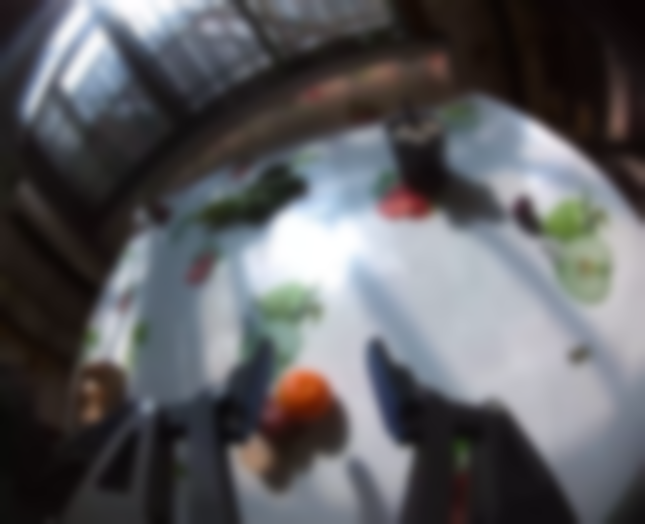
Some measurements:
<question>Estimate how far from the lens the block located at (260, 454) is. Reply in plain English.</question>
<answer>It's 12.7 centimetres away.</answer>
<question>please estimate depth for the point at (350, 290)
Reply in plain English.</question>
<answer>Approximately 19.0 centimetres.</answer>
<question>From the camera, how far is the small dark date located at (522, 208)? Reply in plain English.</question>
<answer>Looks like 14.3 centimetres.</answer>
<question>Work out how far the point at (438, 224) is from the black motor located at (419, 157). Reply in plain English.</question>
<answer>About 6.4 centimetres apart.</answer>
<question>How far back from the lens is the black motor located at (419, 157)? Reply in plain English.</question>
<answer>It's about 19.1 centimetres away.</answer>
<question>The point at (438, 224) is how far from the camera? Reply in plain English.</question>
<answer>About 18.9 centimetres.</answer>
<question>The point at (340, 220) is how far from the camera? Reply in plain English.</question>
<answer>That's 24.2 centimetres.</answer>
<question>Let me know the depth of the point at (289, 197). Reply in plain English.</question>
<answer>I'd estimate 30.9 centimetres.</answer>
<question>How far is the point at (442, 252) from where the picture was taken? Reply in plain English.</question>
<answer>The depth is 17.3 centimetres.</answer>
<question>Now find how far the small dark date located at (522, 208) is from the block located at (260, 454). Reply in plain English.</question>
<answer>Close to 26.4 centimetres.</answer>
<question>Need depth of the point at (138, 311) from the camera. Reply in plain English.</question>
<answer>33.6 centimetres from the camera.</answer>
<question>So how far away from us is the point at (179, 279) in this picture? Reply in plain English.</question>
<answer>Close to 31.9 centimetres.</answer>
